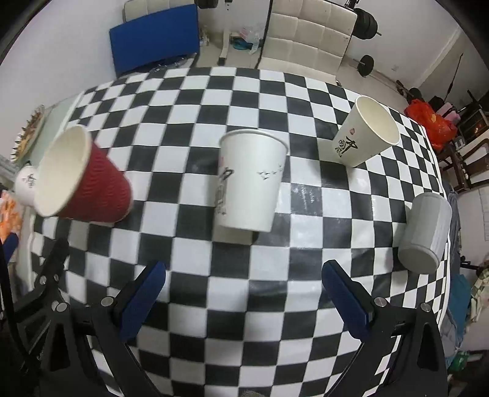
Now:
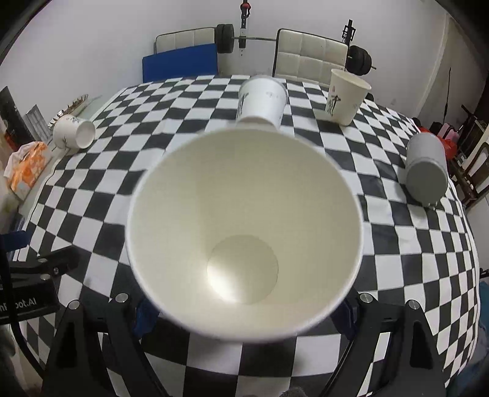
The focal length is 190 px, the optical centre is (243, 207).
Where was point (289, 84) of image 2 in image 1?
[289, 85]
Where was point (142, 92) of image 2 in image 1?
[100, 102]
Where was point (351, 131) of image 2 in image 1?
[358, 175]
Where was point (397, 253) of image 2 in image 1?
hidden
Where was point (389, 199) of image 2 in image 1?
[375, 274]
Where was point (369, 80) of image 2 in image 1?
[371, 43]
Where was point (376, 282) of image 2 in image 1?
[337, 351]
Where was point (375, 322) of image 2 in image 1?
on the gripper
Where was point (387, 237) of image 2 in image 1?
hidden
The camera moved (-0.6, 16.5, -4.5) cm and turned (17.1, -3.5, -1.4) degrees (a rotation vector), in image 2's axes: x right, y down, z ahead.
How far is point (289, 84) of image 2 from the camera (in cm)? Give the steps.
Match in image 1: (289, 85)
Lens distortion: too large to triangulate
Depth by eye ≈ 36.9 cm
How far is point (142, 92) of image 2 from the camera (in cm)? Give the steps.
Match in image 1: (100, 102)
Lens distortion: too large to triangulate
Depth by eye ≈ 36.7 cm
